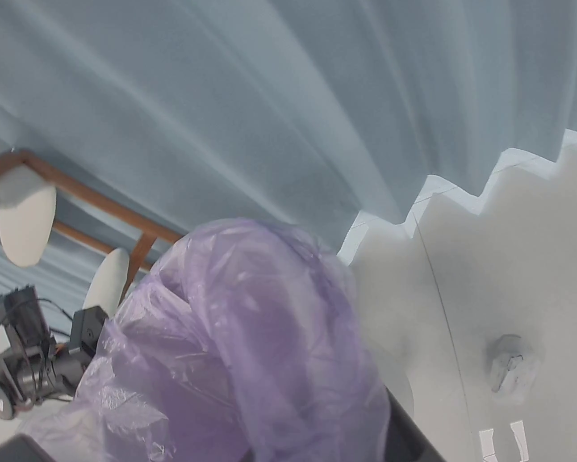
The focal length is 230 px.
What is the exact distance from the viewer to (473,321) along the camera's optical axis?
0.314 m

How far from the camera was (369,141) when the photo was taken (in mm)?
337

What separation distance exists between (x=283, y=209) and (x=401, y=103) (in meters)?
0.290

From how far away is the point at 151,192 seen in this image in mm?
427

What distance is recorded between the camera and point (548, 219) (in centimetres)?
27.3

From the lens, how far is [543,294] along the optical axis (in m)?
0.238

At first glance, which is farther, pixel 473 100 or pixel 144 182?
pixel 144 182

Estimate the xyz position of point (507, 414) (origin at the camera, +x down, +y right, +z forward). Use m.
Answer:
(0.292, 0.331, 0.185)

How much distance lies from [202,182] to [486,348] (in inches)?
25.02

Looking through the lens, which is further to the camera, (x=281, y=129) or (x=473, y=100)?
(x=281, y=129)

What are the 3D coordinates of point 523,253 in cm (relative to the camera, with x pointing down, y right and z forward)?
(3.1, 44.2, 29.4)

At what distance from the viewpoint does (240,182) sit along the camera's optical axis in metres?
0.378

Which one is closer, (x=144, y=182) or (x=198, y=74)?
(x=198, y=74)

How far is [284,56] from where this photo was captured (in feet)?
0.818

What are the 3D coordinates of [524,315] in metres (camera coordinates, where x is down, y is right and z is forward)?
(0.141, 0.406, 0.250)

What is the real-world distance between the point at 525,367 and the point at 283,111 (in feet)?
1.853

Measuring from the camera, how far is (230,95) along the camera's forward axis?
320 millimetres

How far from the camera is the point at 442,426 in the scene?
0.250 metres

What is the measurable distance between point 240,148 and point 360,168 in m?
0.208

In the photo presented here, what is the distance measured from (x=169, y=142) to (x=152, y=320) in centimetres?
38.2

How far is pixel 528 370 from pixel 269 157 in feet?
1.796
